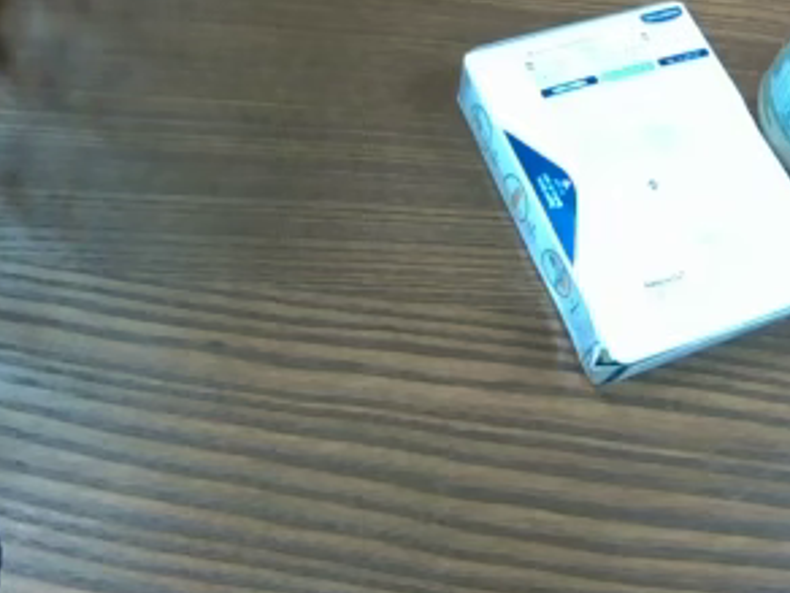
Find the distance between the white box and the camera. (Unit: cm) -> 25.3 cm
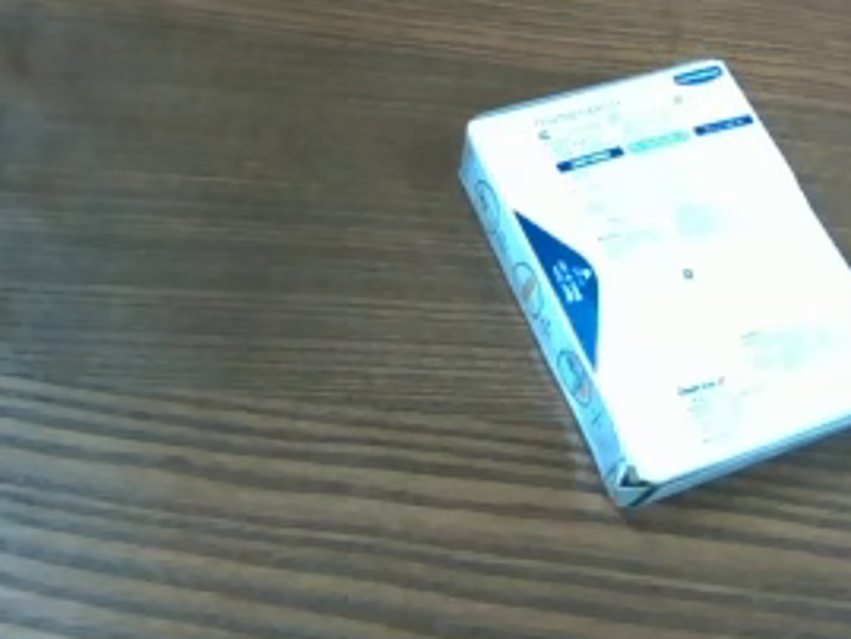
Find the distance between the white box and the camera. (Unit: cm) -> 24.9 cm
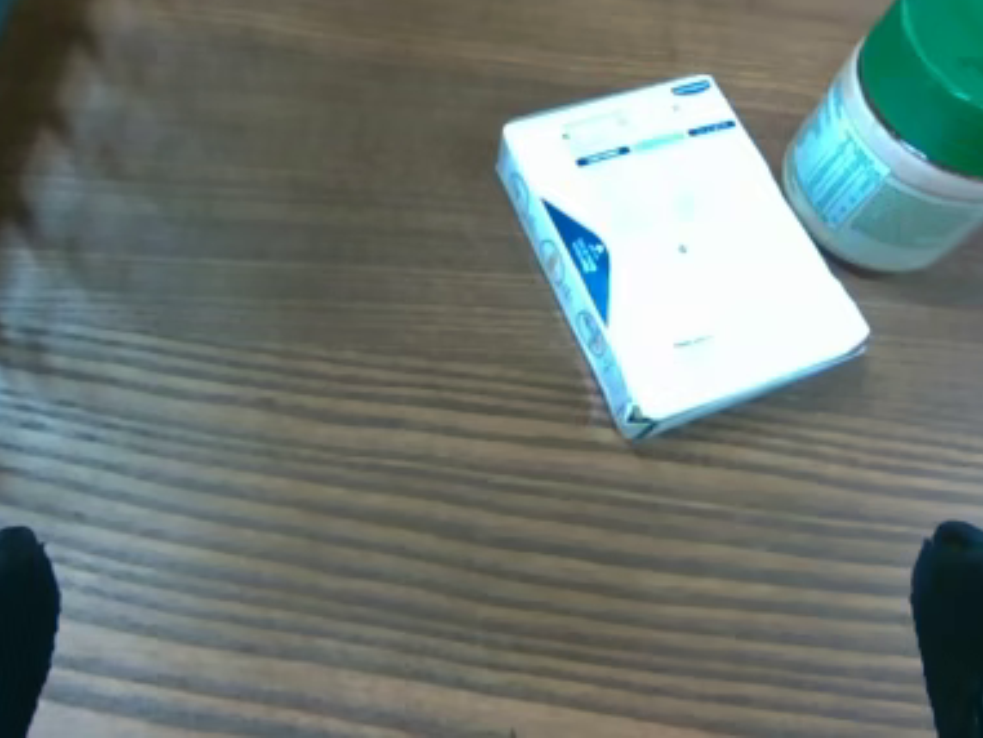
Find the distance between the white box and the camera. (Unit: cm) -> 25.3 cm
